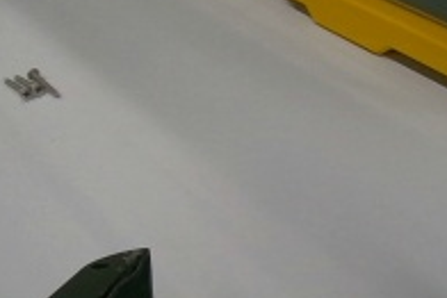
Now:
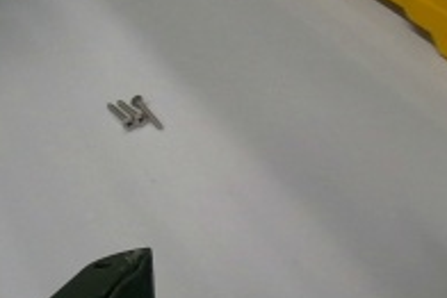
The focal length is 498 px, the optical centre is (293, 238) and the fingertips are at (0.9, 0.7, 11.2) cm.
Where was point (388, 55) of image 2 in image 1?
[270, 27]
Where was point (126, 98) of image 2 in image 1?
[22, 73]
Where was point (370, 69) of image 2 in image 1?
[253, 38]
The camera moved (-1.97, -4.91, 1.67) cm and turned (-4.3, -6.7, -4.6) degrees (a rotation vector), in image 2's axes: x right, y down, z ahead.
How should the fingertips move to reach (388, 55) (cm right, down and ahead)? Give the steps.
Match in image 1: (270, 27)
Lens distortion: small
Without the rotation = (270, 27) rotated by (4.3, 6.7, 4.6) degrees = (348, -18)
Parallax in y = -18 − 55 = -73 px
Pixels from centre = -18 − 238 = -256 px
Depth = (focal length × move down − pixels from centre × move ahead) / parallax = (498 × (-4.91) − (-256) × 1.67) / (-73) = (-2445.18 − (-427.52)) / (-73) = -2017.66 / (-73) = 27.6 cm
Right of the camera = (x − centre x) × depth / focal length = (388 − 293) × 27.6 / 498 = 5.3 cm
Down from the camera = (y − centre y) × depth / focal length = (55 − 238) × 27.6 / 498 = -10.1 cm
Offset = (right, down, depth) − fingertips = (5.3, -10.1, 27.6) − (0.9, 0.7, 11.2) = (4.4, -10.8, 16.4) cm
Between the fingers? no
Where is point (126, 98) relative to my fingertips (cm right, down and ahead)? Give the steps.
Match in image 1: (22, 73)
Lens distortion: small
Without the rotation = (22, 73) rotated by (4.3, 6.7, 4.6) degrees = (102, 22)
Parallax in y = 22 − 98 = -76 px
Pixels from centre = 22 − 238 = -216 px
Depth = (focal length × move down − pixels from centre × move ahead) / parallax = (498 × (-4.91) − (-216) × 1.67) / (-76) = (-2445.18 − (-360.72)) / (-76) = -2084.46 / (-76) = 27.4 cm
Right of the camera = (x − centre x) × depth / focal length = (126 − 293) × 27.4 / 498 = -9.2 cm
Down from the camera = (y − centre y) × depth / focal length = (98 − 238) × 27.4 / 498 = -7.7 cm
Offset = (right, down, depth) − fingertips = (-9.2, -7.7, 27.4) − (0.9, 0.7, 11.2) = (-10.1, -8.4, 16.2) cm
Between the fingers? no
